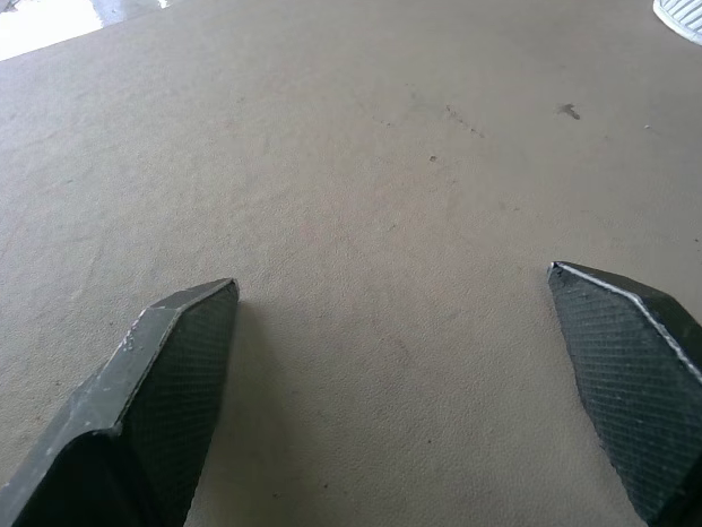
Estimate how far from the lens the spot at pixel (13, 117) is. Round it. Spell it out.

six inches

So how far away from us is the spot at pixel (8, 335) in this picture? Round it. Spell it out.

four inches

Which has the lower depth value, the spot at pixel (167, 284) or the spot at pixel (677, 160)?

the spot at pixel (167, 284)

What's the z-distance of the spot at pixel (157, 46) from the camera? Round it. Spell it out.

seven inches

